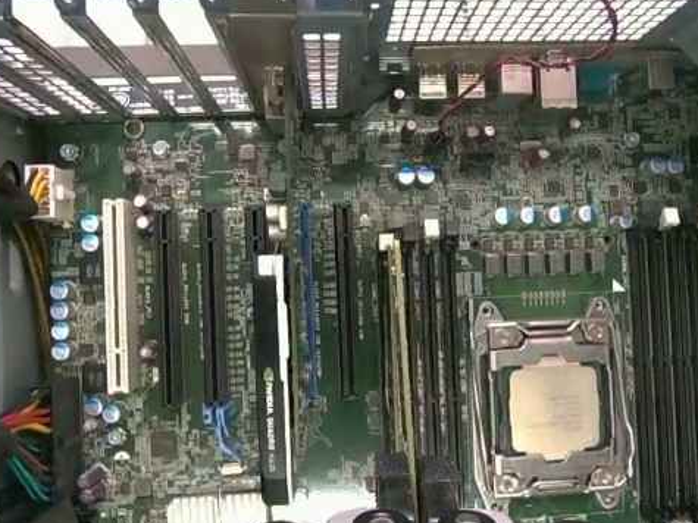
Of the two, the surface at <319, 240> and the surface at <416, 11>, the farther is the surface at <319, 240>.
Of the two, the surface at <287, 398> and the processor seen at <551, 403>, the farther is the processor seen at <551, 403>.
Of the two, the surface at <140, 68> and the surface at <498, 375>, the farther is the surface at <498, 375>.
